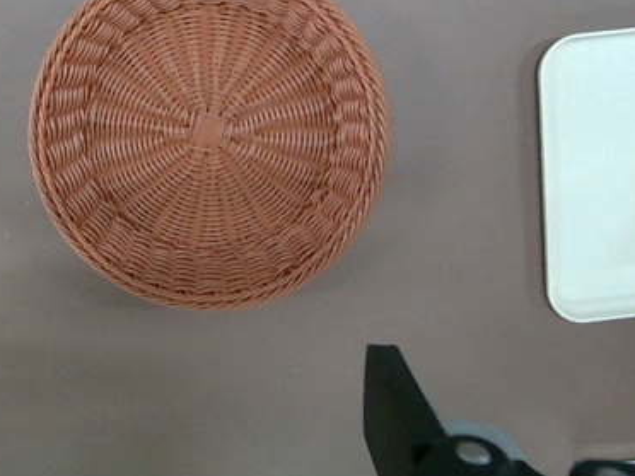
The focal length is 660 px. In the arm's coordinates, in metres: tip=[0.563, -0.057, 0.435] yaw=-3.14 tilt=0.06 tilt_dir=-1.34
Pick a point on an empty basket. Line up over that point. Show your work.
Empty basket: at (207, 132)
Where the gripper would land: (214, 147)
Gap right in the picture: about -0.006 m
Gap up in the picture: about 0.014 m
Picture right, in the arm's axes = (cos(yaw), sin(yaw)) = (cos(-3.14), sin(-3.14)) = (-1.000, -0.002)
Picture up, in the arm's axes = (-sin(yaw), cos(yaw)) = (0.002, -1.000)
Move = gap right * picture right + gap up * picture up = -0.006 * (-1.000, -0.002) + 0.014 * (0.002, -1.000) = (0.006, -0.014) m
Goal = tip + move = (0.563, -0.057) + (0.006, -0.014) = (0.569, -0.071) m
Distance to move = sqrt(0.006^2 + (-0.014)^2) = 0.015 m
Already lined up (within 0.02 m)? 0.015 < 0.02, so yes
